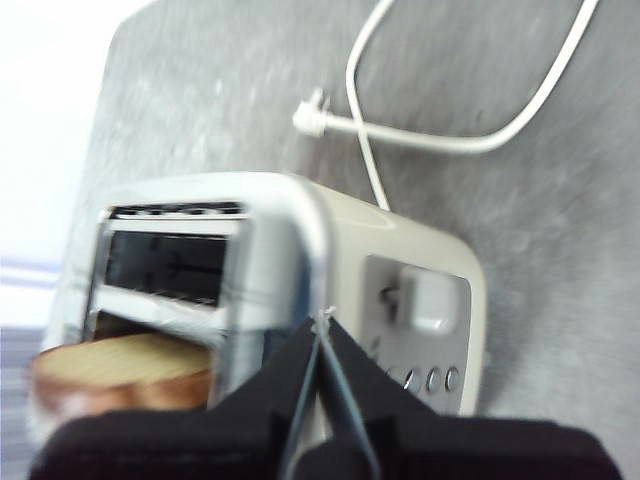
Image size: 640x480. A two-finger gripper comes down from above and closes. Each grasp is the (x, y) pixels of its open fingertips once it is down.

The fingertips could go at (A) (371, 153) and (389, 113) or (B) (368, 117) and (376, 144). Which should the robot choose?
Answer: A

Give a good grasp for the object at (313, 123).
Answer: [[367, 146], [377, 114]]

